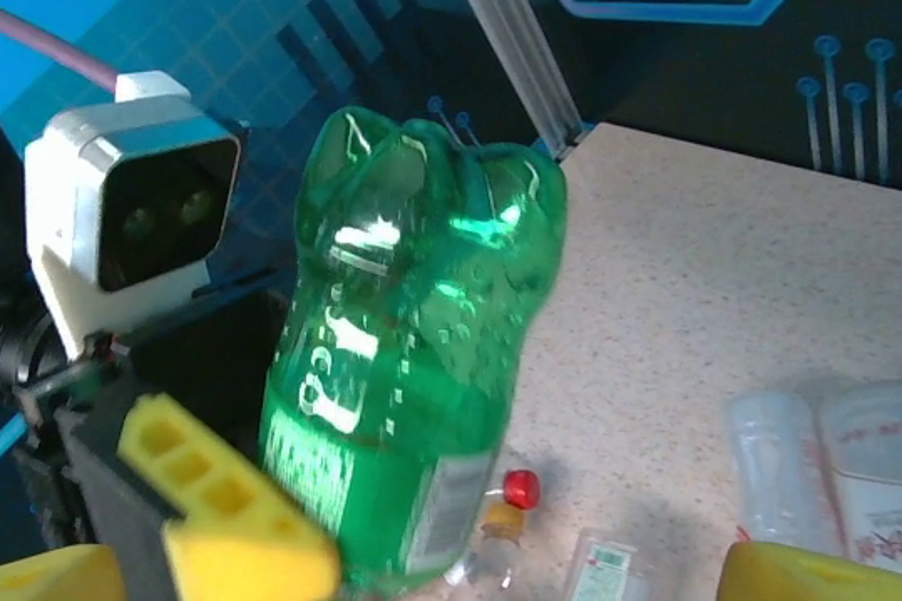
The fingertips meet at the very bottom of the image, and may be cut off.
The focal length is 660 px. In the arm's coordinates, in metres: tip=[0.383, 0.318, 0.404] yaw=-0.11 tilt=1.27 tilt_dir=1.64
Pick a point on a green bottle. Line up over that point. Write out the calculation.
Green bottle: at (430, 236)
Spot straight below the gripper: below the image
Error right in the image: about 0.006 m
Error up in the image: about 0.068 m
Image right, in the arm's axes = (cos(yaw), sin(yaw)) = (cos(-0.11), sin(-0.11)) = (0.994, -0.110)
Image up, in the arm's axes = (-sin(yaw), cos(yaw)) = (0.110, 0.994)
Move = error right * image right + error up * image up = 0.006 * (0.994, -0.110) + 0.068 * (0.110, 0.994) = (0.013, 0.067) m
Goal = tip + move = (0.383, 0.318) + (0.013, 0.067) = (0.396, 0.385) m
Length of the move = sqrt(0.013^2 + 0.067^2) = 0.068 m
Lined up before moving (within 0.02 m)? 0.068 >= 0.02, so no
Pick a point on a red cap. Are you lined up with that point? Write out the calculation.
Red cap: at (519, 482)
Spot straight below the gripper: below the image
Error right in the image: about -0.103 m
Error up in the image: about 0.222 m
Image right, in the arm's axes = (cos(yaw), sin(yaw)) = (cos(-0.11), sin(-0.11)) = (0.994, -0.110)
Image up, in the arm's axes = (-sin(yaw), cos(yaw)) = (0.110, 0.994)
Move = error right * image right + error up * image up = -0.103 * (0.994, -0.110) + 0.222 * (0.110, 0.994) = (-0.078, 0.232) m
Goal = tip + move = (0.383, 0.318) + (-0.078, 0.232) = (0.305, 0.550) m
Length of the move = sqrt((-0.078)^2 + 0.232^2) = 0.245 m
Lined up (within 0.02 m)? 0.245 >= 0.02, so no
